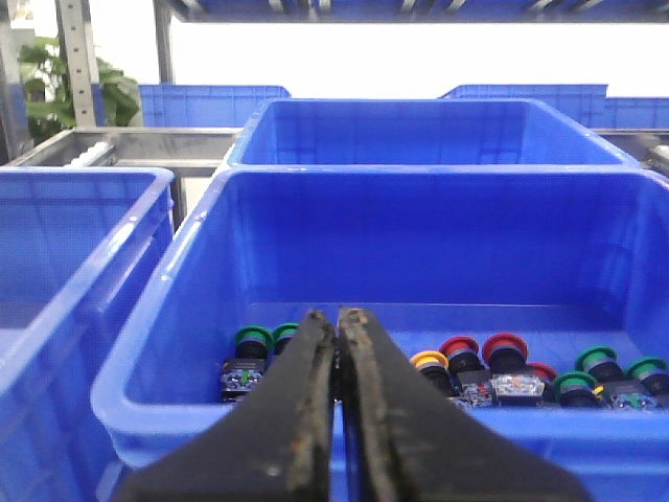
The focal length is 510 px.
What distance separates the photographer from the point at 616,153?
56.1 cm

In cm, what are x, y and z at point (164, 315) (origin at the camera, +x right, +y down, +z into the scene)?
(-10.4, 5.3, 31.4)

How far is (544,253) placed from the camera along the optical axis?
547 millimetres

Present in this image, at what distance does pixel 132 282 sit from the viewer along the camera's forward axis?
0.384 meters

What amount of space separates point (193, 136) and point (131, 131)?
14.0 centimetres

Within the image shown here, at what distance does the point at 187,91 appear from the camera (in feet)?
5.017

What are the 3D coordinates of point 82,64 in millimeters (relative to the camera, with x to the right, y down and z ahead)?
(-632, -408, 1291)

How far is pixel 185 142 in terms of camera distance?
45.75 inches

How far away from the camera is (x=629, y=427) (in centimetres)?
23.3

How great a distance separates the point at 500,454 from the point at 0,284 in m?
0.634

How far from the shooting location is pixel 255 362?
0.450 meters

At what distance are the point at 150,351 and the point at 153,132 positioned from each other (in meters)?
0.964

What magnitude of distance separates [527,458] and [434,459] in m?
0.011

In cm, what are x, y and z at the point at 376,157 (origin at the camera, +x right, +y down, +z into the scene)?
(6.8, -11.6, 84.3)

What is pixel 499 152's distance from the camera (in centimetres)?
83.6

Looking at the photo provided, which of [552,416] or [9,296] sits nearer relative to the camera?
[552,416]

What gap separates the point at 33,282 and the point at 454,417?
1.977 feet

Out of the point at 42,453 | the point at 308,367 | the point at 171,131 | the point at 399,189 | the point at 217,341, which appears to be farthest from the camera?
the point at 171,131

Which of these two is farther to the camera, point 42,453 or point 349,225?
point 349,225

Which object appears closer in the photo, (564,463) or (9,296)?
(564,463)

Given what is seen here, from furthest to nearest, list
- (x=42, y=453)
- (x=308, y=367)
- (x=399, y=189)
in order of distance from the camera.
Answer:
(x=399, y=189), (x=42, y=453), (x=308, y=367)

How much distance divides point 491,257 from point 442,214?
76 mm

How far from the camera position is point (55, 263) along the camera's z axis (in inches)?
21.79
